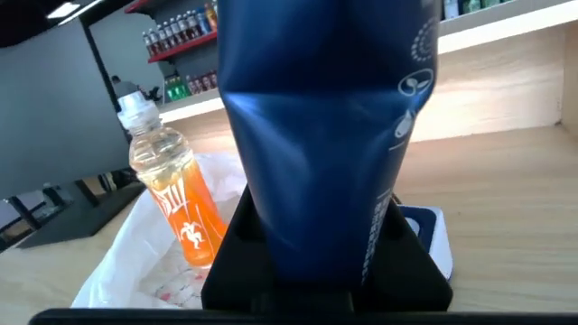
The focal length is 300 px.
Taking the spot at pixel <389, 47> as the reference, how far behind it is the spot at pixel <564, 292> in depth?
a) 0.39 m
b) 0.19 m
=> b
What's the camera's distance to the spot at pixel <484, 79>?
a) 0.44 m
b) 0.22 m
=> a
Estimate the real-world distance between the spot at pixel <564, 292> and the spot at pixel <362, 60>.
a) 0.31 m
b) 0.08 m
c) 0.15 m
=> a
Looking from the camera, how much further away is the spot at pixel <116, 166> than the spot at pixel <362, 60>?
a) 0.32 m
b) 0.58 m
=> b
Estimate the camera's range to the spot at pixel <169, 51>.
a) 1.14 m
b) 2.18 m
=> b
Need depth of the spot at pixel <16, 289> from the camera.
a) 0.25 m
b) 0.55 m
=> b
